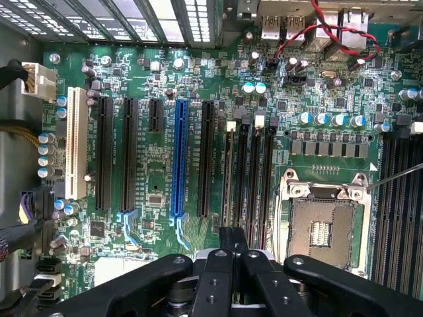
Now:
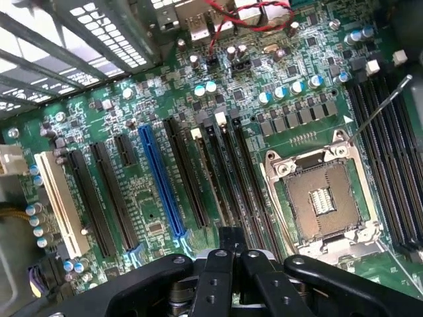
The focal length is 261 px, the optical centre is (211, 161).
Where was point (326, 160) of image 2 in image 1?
[339, 197]
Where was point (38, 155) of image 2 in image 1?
[72, 88]
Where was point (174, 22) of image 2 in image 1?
[252, 14]
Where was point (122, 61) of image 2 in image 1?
[190, 31]
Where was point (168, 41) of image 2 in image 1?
[235, 30]
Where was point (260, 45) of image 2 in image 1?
[320, 68]
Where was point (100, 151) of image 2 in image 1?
[132, 108]
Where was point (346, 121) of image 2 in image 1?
[371, 169]
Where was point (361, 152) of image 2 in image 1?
[373, 203]
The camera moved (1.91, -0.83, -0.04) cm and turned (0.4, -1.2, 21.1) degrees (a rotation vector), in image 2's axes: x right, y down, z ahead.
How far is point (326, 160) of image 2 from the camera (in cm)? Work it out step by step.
In image 1: (339, 197)
Lens distortion: small
Corrected for the turn = (339, 197) rotated by (-0.4, 1.2, -21.1) degrees = (351, 149)
Disparity in x = 351 − 326 = 25 px
Pixels from centre = 351 − 211 = 140 px
Depth = (focal length × move right − pixels from centre × move ahead) / disparity = (261 × 1.91 − 140 × (-0.04)) / 25 = (498.51 − (-5.6)) / 25 = 504.11 / 25 = 20.2 cm
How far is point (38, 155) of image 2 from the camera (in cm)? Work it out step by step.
In image 1: (72, 88)
Lens distortion: small
Corrected for the turn = (72, 88) rotated by (-0.4, 1.2, -21.1) degrees = (63, 144)
Disparity in x = 63 − 38 = 25 px
Pixels from centre = 63 − 211 = -148 px
Depth = (focal length × move right − pixels from centre × move ahead) / disparity = (261 × 1.91 − (-148) × (-0.04)) / 25 = (498.51 − 5.92) / 25 = 492.59 / 25 = 19.7 cm
